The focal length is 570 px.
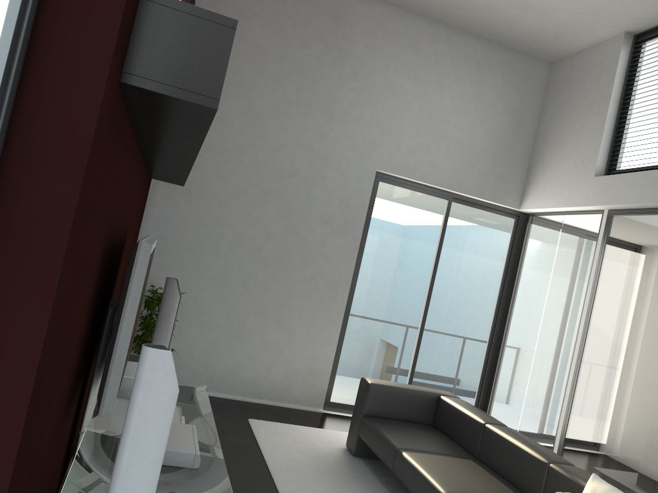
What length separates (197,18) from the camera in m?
1.81

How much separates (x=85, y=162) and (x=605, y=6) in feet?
17.7

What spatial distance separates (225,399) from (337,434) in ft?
3.96

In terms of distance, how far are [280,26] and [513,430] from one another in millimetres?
4419

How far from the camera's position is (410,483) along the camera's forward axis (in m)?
3.81

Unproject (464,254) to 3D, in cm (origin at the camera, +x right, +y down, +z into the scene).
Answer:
(160, 9, 671)

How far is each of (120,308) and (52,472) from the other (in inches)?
30.8

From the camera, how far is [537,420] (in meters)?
5.88

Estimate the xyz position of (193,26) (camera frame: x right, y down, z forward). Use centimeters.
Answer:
(-43, -70, 180)

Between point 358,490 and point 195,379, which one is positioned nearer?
point 358,490

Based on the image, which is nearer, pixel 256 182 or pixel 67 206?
pixel 67 206

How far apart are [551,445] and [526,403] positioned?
22.5 inches

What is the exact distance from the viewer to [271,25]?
5.87 m

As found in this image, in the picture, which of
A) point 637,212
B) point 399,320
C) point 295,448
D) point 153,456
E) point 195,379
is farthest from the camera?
point 399,320

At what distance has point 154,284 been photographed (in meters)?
5.63

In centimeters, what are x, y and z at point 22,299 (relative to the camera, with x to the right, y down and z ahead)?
(-79, 14, 147)

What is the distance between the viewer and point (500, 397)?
6560 mm

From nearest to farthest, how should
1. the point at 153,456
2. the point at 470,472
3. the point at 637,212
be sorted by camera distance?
the point at 153,456 → the point at 470,472 → the point at 637,212

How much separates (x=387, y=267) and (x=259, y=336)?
1617 millimetres

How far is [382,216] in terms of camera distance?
6381mm

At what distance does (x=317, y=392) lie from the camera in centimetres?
613

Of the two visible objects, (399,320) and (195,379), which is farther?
(399,320)

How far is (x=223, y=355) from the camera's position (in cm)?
584
